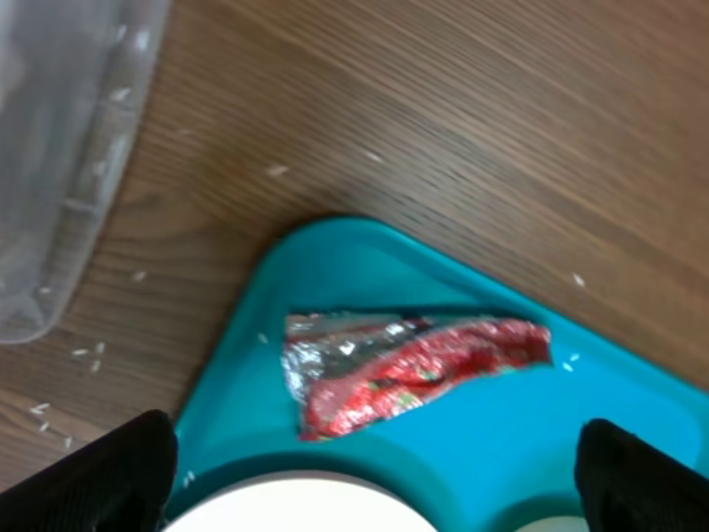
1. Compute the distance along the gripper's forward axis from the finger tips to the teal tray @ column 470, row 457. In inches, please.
About 5.0 in.
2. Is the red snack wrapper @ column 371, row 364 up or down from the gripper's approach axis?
It's down.
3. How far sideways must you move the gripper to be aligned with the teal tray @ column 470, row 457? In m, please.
Approximately 0.053 m right.
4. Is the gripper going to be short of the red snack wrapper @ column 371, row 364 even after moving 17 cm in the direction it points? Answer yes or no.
No.
